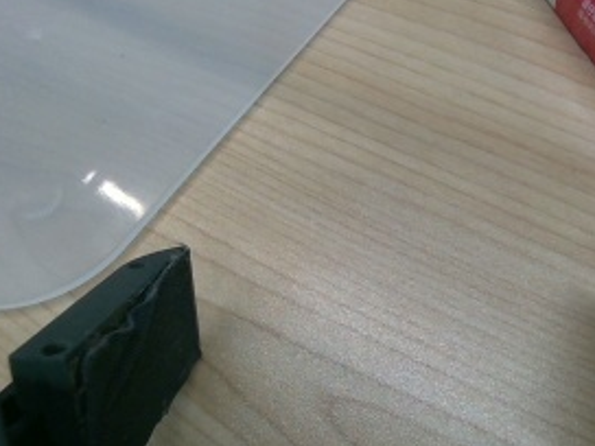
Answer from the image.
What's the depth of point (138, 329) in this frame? about 7.0 cm
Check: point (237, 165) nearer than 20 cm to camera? yep
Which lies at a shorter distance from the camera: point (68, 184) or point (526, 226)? point (526, 226)
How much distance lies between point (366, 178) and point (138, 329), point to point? about 6.7 cm
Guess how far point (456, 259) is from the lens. about 10.4 cm
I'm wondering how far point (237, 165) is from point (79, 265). about 4.3 cm
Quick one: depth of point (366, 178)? about 11.8 cm
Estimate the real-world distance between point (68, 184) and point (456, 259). about 9.7 cm
